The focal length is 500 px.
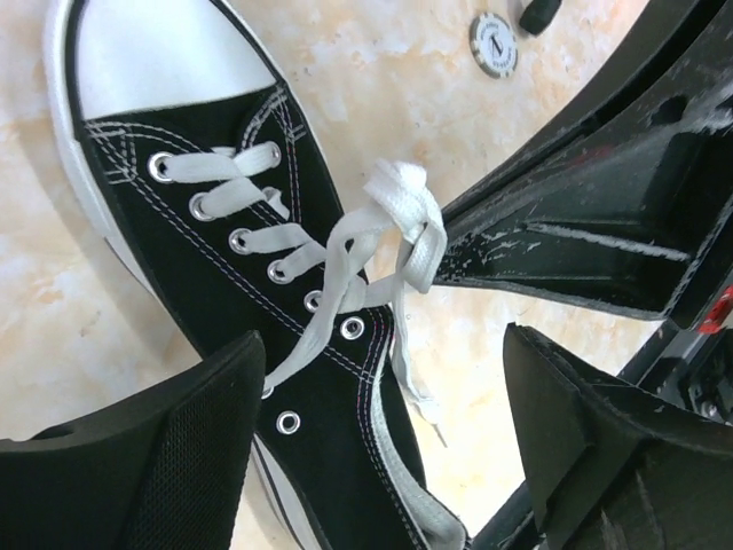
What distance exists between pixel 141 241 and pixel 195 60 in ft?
0.21

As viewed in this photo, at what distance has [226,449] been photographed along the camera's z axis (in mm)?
105

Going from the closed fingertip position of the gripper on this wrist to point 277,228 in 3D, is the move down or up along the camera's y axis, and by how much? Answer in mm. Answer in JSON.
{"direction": "up", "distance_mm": 35}

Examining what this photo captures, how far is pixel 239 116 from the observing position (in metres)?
0.18

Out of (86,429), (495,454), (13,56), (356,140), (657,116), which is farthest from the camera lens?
(495,454)

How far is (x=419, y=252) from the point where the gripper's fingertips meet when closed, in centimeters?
2.7

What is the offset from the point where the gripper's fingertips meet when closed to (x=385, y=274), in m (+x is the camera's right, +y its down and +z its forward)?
(0.002, -0.020, 0.105)

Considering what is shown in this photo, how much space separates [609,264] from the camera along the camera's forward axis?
0.15m

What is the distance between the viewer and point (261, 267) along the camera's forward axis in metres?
0.18

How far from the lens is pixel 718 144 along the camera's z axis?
12.7 cm

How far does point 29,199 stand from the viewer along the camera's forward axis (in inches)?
6.89

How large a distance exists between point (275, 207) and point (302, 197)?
0.086ft

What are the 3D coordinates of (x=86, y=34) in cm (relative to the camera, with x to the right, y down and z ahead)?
(-8.6, -7.4, 15.5)

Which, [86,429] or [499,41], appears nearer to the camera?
[86,429]

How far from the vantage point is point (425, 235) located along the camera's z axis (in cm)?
14.2

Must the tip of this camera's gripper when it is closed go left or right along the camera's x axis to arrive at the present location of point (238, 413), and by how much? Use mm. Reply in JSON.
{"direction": "left", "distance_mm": 36}

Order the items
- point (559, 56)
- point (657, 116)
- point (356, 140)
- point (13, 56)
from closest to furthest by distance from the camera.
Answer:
point (657, 116) < point (13, 56) < point (356, 140) < point (559, 56)

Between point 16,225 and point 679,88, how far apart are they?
0.21 m

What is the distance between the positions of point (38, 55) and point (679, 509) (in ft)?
0.73

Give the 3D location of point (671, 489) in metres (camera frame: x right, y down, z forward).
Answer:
(0.037, 0.026, 0.058)

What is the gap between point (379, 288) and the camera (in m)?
0.18

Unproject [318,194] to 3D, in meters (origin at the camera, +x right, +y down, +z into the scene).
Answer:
(-0.019, -0.033, 0.205)

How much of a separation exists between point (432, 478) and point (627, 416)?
20.3cm

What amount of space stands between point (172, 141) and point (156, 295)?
0.05 metres

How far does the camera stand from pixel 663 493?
60mm

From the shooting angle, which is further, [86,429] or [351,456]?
[351,456]

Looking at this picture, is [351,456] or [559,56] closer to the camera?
[351,456]
